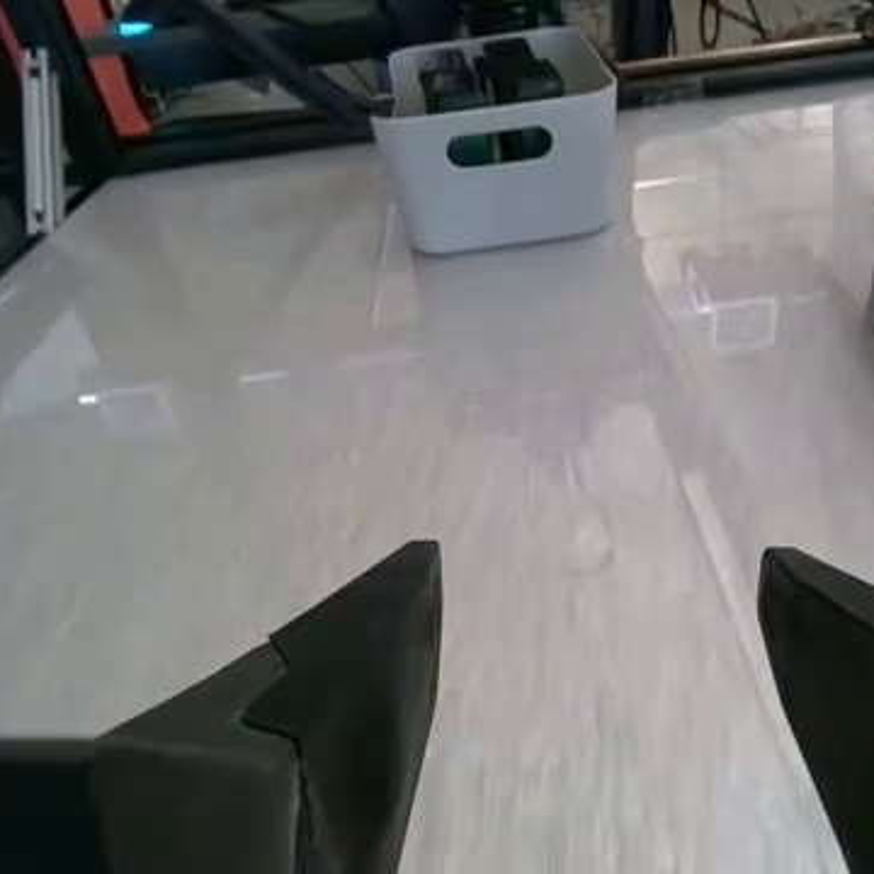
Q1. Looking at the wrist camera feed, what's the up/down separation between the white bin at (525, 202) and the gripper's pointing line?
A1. Up by 26 millimeters

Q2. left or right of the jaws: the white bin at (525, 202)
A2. Left

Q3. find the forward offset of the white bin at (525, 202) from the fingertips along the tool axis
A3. 379 millimeters

